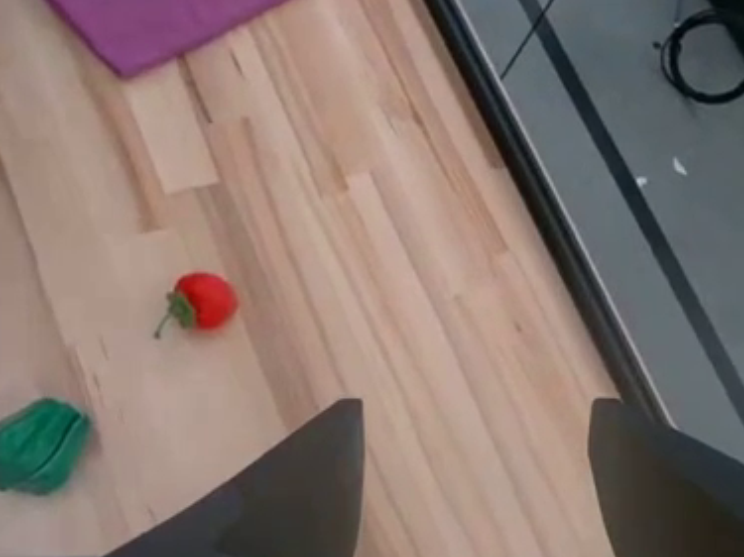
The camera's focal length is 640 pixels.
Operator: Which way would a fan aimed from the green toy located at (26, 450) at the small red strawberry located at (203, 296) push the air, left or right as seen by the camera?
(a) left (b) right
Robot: b
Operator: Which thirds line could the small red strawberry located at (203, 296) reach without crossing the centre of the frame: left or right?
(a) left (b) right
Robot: a
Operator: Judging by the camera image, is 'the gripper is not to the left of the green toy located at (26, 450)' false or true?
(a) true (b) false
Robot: a
